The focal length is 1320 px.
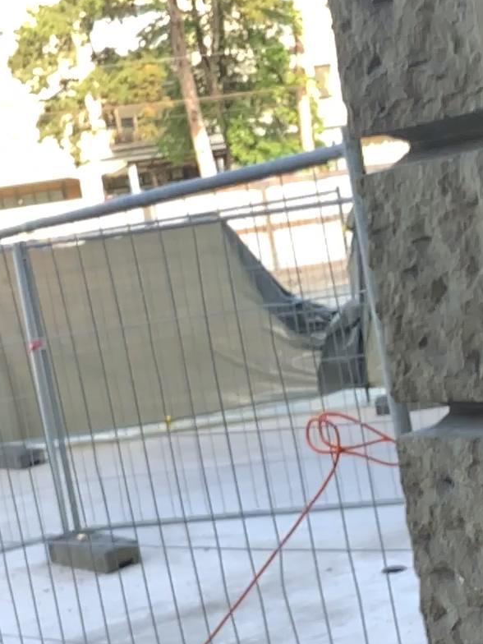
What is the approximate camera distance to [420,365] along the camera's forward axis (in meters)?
2.45

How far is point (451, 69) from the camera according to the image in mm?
2297

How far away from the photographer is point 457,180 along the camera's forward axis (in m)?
2.34

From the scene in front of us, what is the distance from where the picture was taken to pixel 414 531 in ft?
8.30
